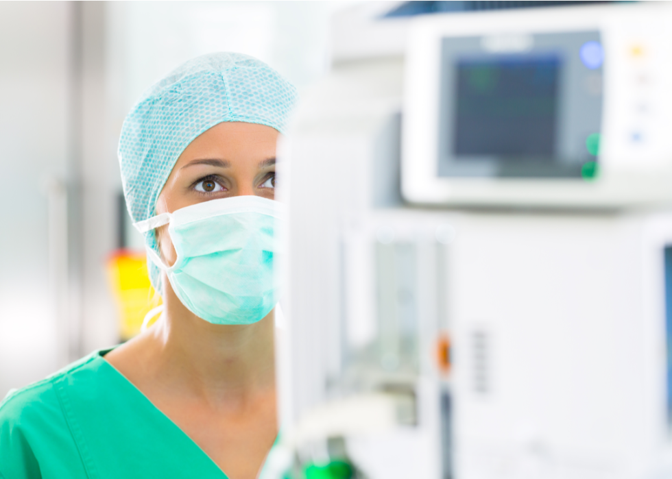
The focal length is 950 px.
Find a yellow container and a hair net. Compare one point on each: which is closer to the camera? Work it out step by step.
Yellow container: at (131, 290), depth ≈ 160.5 cm
Hair net: at (190, 118), depth ≈ 92.0 cm
Compare the depths: 92.0 < 160.5
Closer to the camera: hair net
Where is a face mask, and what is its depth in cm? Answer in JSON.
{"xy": [223, 257], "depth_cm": 88.6}
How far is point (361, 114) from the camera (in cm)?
65.0
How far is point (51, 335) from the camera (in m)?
1.658
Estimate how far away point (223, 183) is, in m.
0.913
